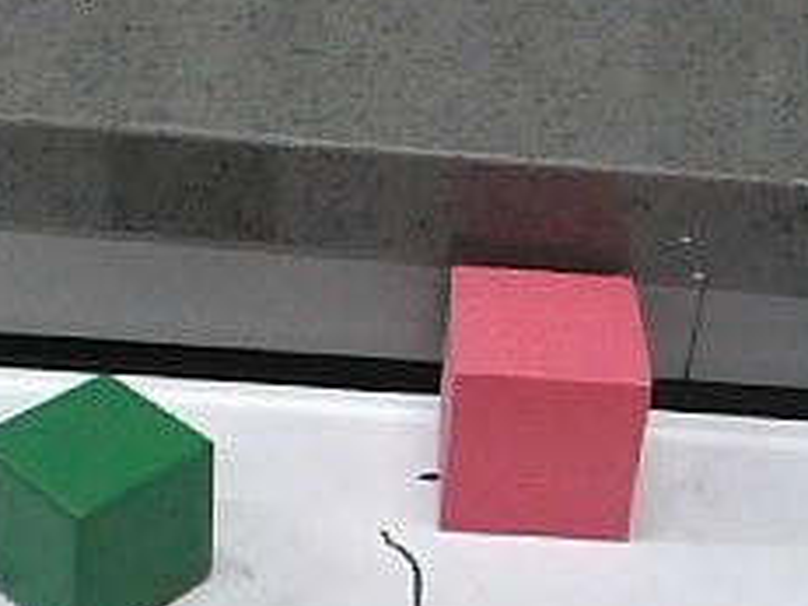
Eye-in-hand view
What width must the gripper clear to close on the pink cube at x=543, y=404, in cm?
5.9 cm

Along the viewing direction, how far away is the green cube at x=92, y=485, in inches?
18.0 in

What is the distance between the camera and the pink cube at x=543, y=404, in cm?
50.1 cm

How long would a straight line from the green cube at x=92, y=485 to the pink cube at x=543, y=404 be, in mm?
131 mm

